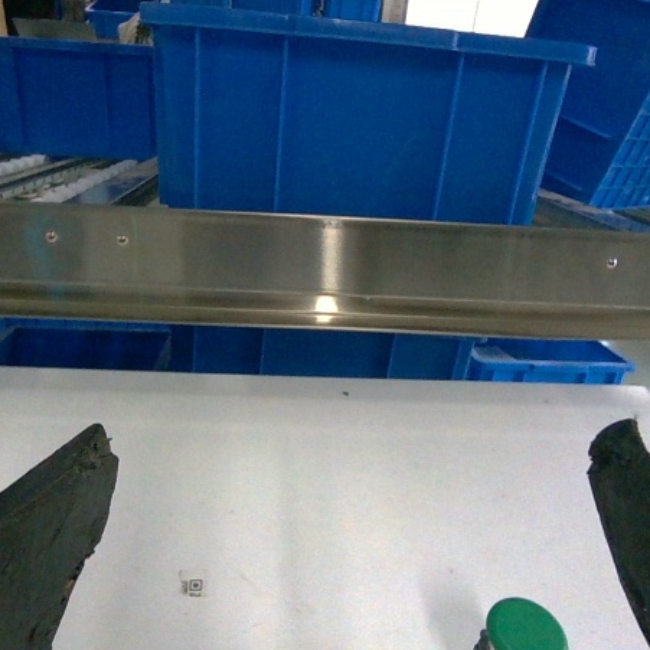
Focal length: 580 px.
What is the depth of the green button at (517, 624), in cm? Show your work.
Actual size ≈ 3.5 cm
Edges: (486, 624), (558, 624)
Size in pixels = 558 - 486 = 72 px
Depth = focal length * actual size / size in pixels = 580 * 3.5 / 72 = 28.2 cm
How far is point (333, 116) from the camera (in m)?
0.455
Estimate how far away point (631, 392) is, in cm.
59.1
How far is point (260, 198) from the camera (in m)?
0.480
